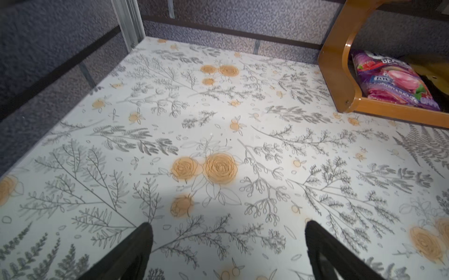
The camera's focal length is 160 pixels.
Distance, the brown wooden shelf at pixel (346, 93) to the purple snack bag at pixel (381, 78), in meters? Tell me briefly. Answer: Straight line: 0.086 m.
